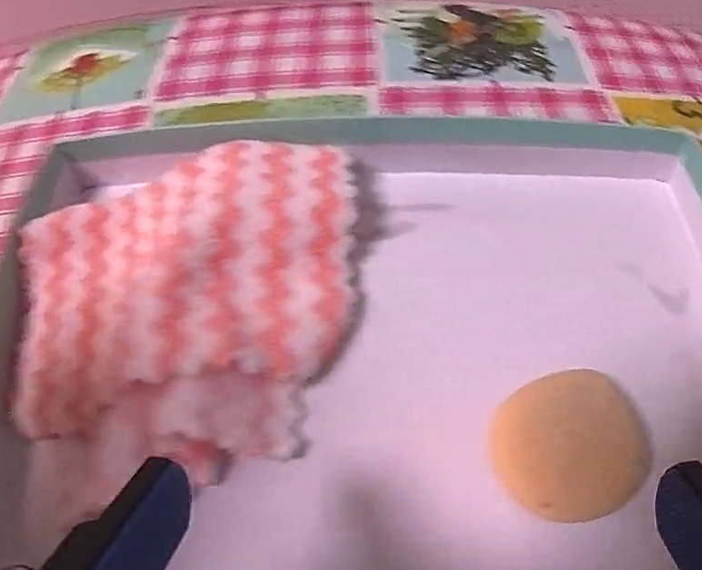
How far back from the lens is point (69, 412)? 0.179 m
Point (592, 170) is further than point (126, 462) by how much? 0.081 m
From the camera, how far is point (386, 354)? 0.196 m
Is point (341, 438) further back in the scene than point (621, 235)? nope
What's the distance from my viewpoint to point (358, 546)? 0.161 m
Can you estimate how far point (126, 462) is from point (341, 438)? 0.070 m
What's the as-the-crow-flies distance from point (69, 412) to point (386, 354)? 0.116 m
